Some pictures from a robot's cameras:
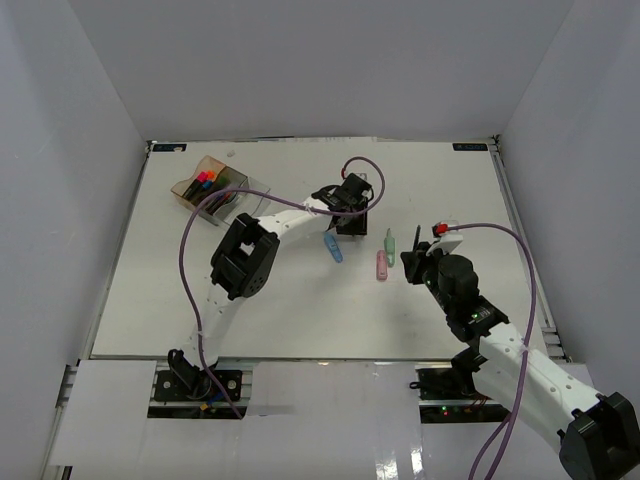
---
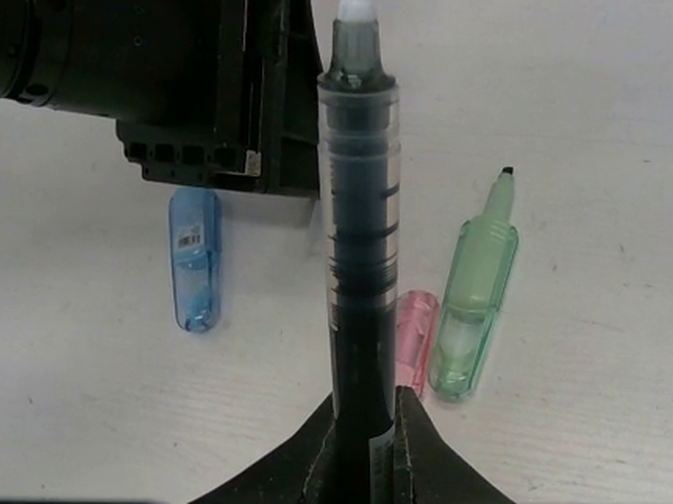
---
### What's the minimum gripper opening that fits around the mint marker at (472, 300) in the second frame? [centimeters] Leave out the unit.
2.6

